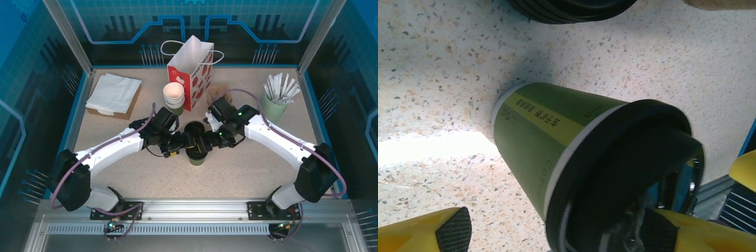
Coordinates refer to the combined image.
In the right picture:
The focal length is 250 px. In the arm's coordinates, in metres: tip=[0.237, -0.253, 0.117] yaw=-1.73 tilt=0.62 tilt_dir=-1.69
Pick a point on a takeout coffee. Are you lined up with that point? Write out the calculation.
Takeout coffee: at (535, 143)
Where the gripper would land if it went straight down: (556, 220)
Error right in the picture ≈ 0.010 m, ignoring height (the point only appears left of the landing spot because of the viewpoint)
Error up in the picture ≈ 0.015 m
Picture right, in the arm's axes = (cos(yaw), sin(yaw)) = (cos(-1.73), sin(-1.73)) = (-0.159, -0.987)
Picture up, in the arm's axes = (-sin(yaw), cos(yaw)) = (0.987, -0.159)
Move = error right * picture right + error up * picture up = 0.010 * (-0.159, -0.987) + 0.015 * (0.987, -0.159) = (0.013, -0.012) m
Goal = tip + move = (0.237, -0.253) + (0.013, -0.012) = (0.250, -0.265) m
Distance to move = sqrt(0.013^2 + (-0.012)^2) = 0.018 m
Lined up (within 0.02 m)? 0.018 < 0.02, so yes
